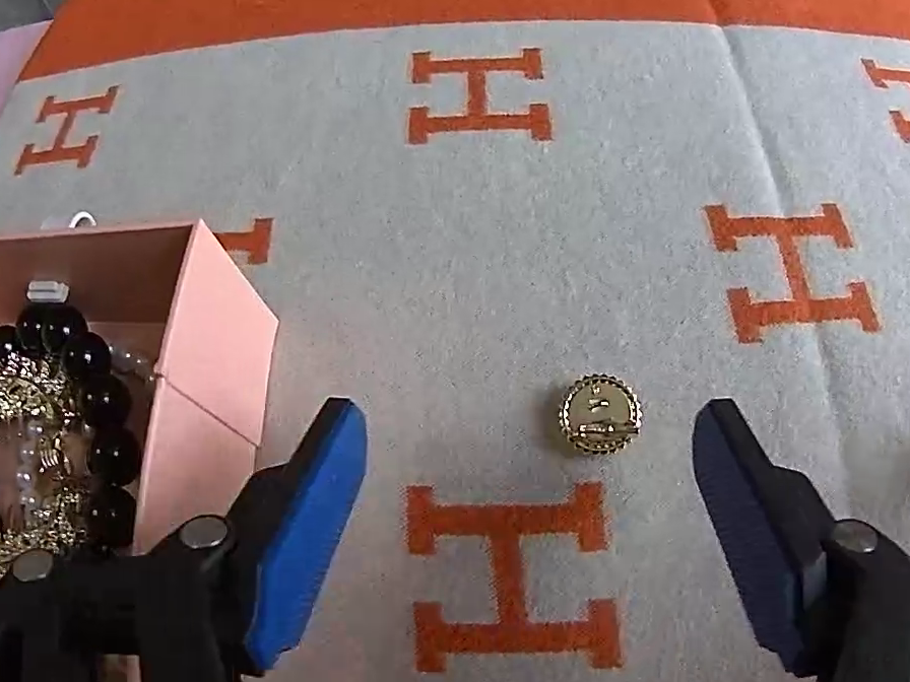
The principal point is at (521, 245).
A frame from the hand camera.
**Measured from the camera, what are the coordinates of the round gold brooch along x right, y down, z forward? Please use centimeters.**
(1.8, 3.9, 14.4)

